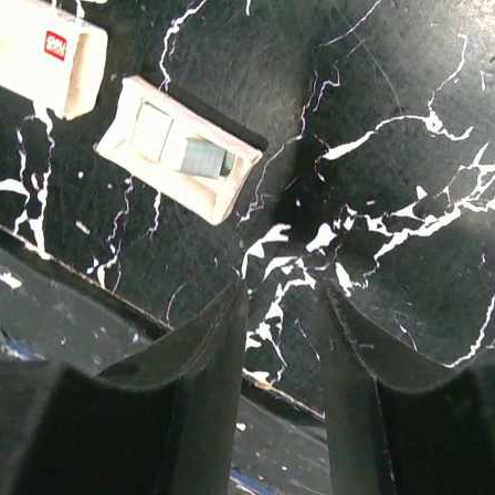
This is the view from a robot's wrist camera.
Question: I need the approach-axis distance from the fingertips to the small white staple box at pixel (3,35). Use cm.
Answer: 6.2 cm

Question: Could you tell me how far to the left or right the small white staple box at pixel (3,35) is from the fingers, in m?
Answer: 0.093 m to the left

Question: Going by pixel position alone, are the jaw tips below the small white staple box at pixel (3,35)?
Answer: yes

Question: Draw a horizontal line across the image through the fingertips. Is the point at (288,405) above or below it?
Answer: below

